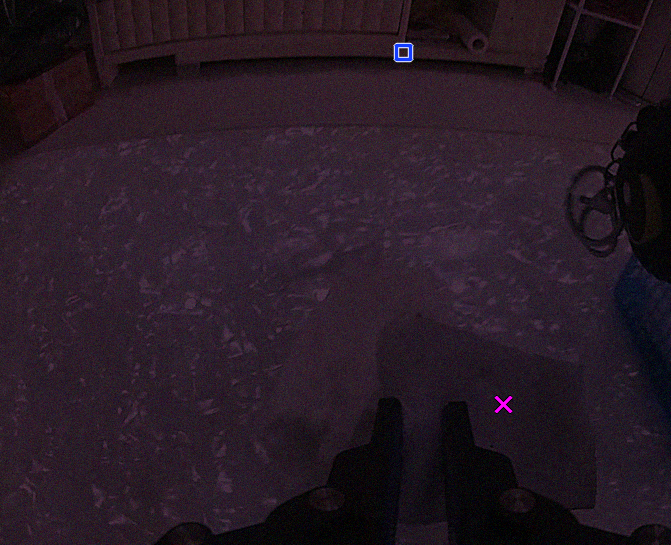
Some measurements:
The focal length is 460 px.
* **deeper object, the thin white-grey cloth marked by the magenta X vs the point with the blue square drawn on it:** the point with the blue square drawn on it
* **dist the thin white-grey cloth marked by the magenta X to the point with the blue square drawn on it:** 1.57 metres
